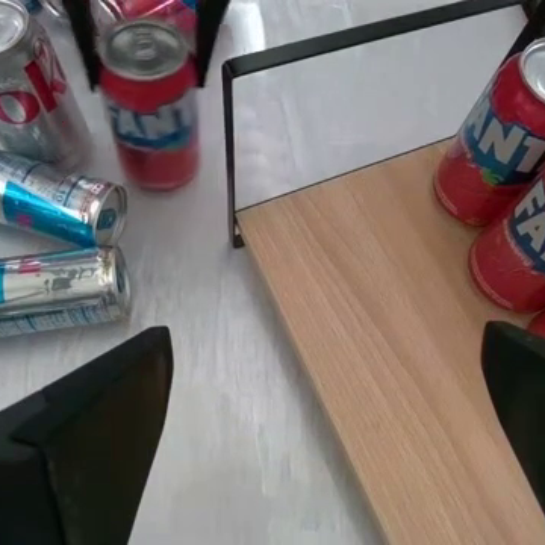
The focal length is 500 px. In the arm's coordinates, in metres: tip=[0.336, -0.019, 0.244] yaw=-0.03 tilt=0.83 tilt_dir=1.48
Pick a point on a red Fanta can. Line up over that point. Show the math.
Red Fanta can: pixel (147, 59)
Going straight down, the gripper lands at: (270, 467)
Error right in the image ~ -0.083 m
Error up in the image ~ 0.217 m
Image right, in the arm's axes = (cos(yaw), sin(yaw)) = (cos(-0.03), sin(-0.03)) = (1.000, -0.030)
Image up, in the arm's axes = (-sin(yaw), cos(yaw)) = (0.030, 1.000)
Move = error right * image right + error up * image up = -0.083 * (1.000, -0.030) + 0.217 * (0.030, 1.000) = (-0.076, 0.219) m
New position = tip + move = (0.336, -0.019) + (-0.076, 0.219) = (0.260, 0.200) m
Length of the move = sqrt((-0.076)**2 + 0.219**2) = 0.232 m
Lined up to begin with (within 0.02 m)? 0.232 >= 0.02, so no
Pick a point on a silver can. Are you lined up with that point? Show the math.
Silver can: pixel (2, 62)
Going straight down, the gripper lands at: (270, 467)
Error right in the image ~ -0.172 m
Error up in the image ~ 0.216 m
Image right, in the arm's axes = (cos(yaw), sin(yaw)) = (cos(-0.03), sin(-0.03)) = (1.000, -0.030)
Image up, in the arm's axes = (-sin(yaw), cos(yaw)) = (0.030, 1.000)
Move = error right * image right + error up * image up = -0.172 * (1.000, -0.030) + 0.216 * (0.030, 1.000) = (-0.166, 0.221) m
New position = tip + move = (0.336, -0.019) + (-0.166, 0.221) = (0.170, 0.202) m
Length of the move = sqrt((-0.166)**2 + 0.221**2) = 0.276 m
Lined up (within 0.02 m)? 0.276 >= 0.02, so no
